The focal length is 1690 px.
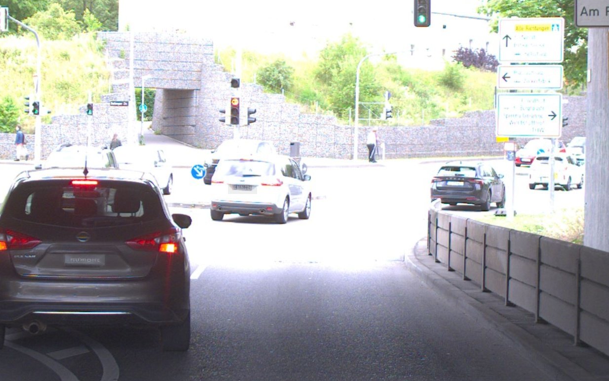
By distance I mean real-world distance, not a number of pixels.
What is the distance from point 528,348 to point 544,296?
1.93 meters

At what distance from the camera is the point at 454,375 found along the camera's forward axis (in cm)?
1313

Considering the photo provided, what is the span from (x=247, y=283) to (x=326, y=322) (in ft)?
17.9

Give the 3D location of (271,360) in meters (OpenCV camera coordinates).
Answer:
(-0.27, 1.38, 13.79)

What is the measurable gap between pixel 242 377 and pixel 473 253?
10918 mm

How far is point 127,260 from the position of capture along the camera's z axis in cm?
1295

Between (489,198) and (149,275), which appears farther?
(489,198)

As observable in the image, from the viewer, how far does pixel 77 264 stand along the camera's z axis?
12801 millimetres

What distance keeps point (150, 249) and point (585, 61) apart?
110ft

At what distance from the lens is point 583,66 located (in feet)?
148

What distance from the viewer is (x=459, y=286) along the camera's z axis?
21.8 metres

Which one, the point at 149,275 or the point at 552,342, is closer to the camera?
the point at 149,275

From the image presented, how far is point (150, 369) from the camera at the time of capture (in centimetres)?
1298

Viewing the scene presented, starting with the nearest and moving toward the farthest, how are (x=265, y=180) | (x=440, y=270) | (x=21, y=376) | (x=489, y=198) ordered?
(x=21, y=376) → (x=440, y=270) → (x=265, y=180) → (x=489, y=198)

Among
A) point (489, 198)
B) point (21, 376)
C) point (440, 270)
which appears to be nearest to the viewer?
point (21, 376)

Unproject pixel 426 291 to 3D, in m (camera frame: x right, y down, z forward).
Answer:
(1.61, 1.33, 22.45)

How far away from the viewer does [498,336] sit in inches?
639

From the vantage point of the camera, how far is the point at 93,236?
513 inches

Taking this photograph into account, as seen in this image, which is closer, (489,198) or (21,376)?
(21,376)

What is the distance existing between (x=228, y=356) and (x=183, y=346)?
741mm

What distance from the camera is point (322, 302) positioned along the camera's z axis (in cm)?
2010

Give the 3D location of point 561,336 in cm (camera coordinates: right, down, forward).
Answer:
(225, 127, 1495)

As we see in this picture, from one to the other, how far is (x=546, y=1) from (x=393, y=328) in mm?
28795
